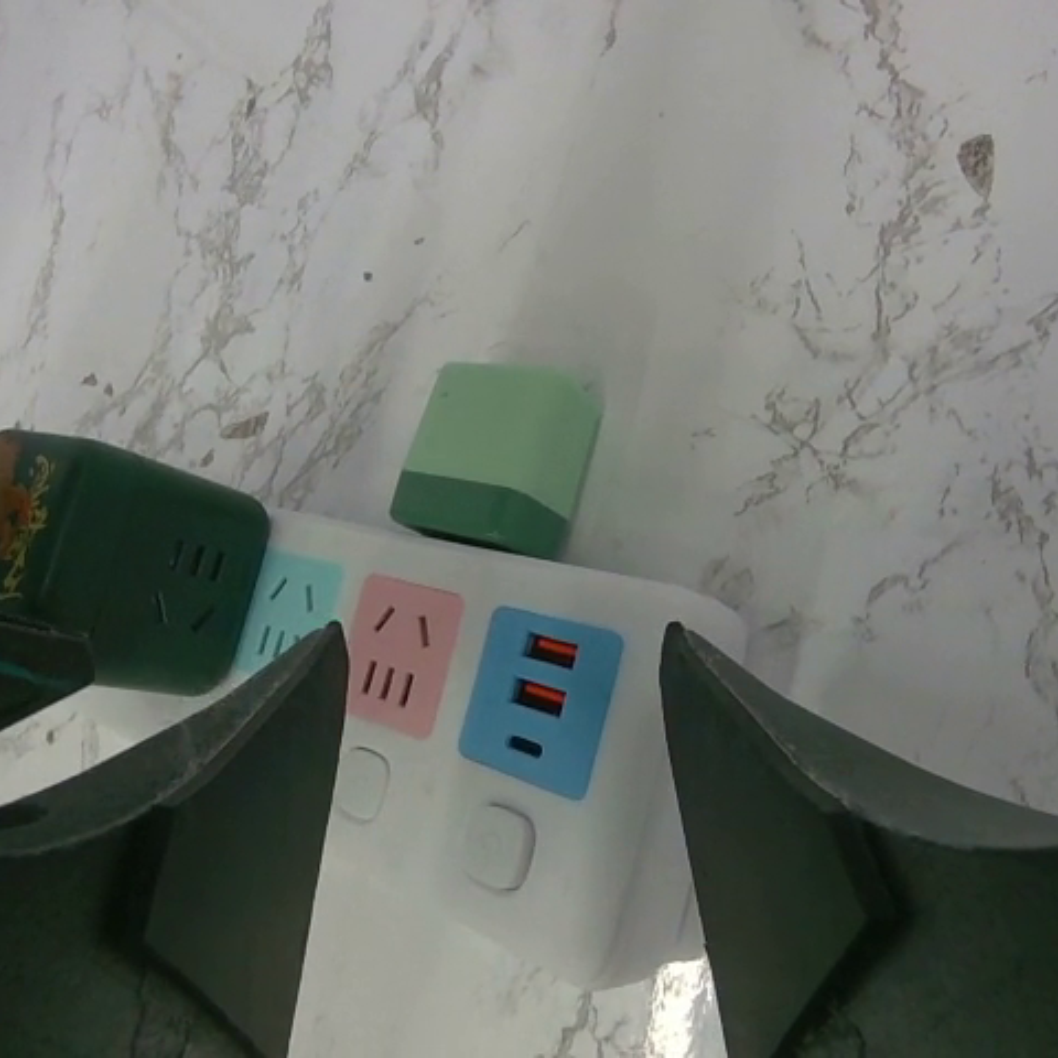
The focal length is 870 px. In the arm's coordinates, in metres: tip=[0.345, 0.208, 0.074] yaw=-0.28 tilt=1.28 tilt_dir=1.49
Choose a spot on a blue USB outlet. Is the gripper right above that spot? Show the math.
Blue USB outlet: at (545, 684)
Going straight down, the gripper lands at: (589, 678)
Offset right in the picture ≈ -0.010 m
Offset up in the picture ≈ 0.000 m
Picture right, in the arm's axes = (cos(yaw), sin(yaw)) = (cos(-0.28), sin(-0.28)) = (0.961, -0.276)
Picture up, in the arm's axes = (-sin(yaw), cos(yaw)) = (0.276, 0.961)
Move = offset right · picture right + offset up · picture up = -0.010 · (0.961, -0.276) + 0.000 · (0.276, 0.961) = (-0.010, 0.003) m
New position = tip + move = (0.345, 0.208) + (-0.010, 0.003) = (0.335, 0.211) m
Distance to move = √((-0.010)² + 0.003²) = 0.010 m
Lined up (within 0.02 m)? 0.010 < 0.02, so yes
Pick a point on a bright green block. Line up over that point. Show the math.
Bright green block: at (505, 439)
Going straight down, the gripper lands at: (589, 678)
Offset right in the picture ≈ -0.021 m
Offset up in the picture ≈ 0.059 m
Picture right, in the arm's axes = (cos(yaw), sin(yaw)) = (cos(-0.28), sin(-0.28)) = (0.961, -0.276)
Picture up, in the arm's axes = (-sin(yaw), cos(yaw)) = (0.276, 0.961)
Move = offset right · picture right + offset up · picture up = -0.021 · (0.961, -0.276) + 0.059 · (0.276, 0.961) = (-0.004, 0.062) m
New position = tip + move = (0.345, 0.208) + (-0.004, 0.062) = (0.341, 0.270) m
Distance to move = √((-0.004)² + 0.062²) = 0.062 m
Lined up before moving (within 0.02 m)? 0.062 ≥ 0.02, so no
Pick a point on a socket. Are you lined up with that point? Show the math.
Socket: at (402, 638)
Going straight down, the gripper lands at: (589, 678)
Offset right in the picture ≈ -0.050 m
Offset up in the picture ≈ 0.015 m
Picture right, in the arm's axes = (cos(yaw), sin(yaw)) = (cos(-0.28), sin(-0.28)) = (0.961, -0.276)
Picture up, in the arm's axes = (-sin(yaw), cos(yaw)) = (0.276, 0.961)
Move = offset right · picture right + offset up · picture up = -0.050 · (0.961, -0.276) + 0.015 · (0.276, 0.961) = (-0.044, 0.028) m
New position = tip + move = (0.345, 0.208) + (-0.044, 0.028) = (0.301, 0.236) m
Distance to move = √((-0.044)² + 0.028²) = 0.052 m
Lined up (within 0.02 m)? 0.052 ≥ 0.02, so no
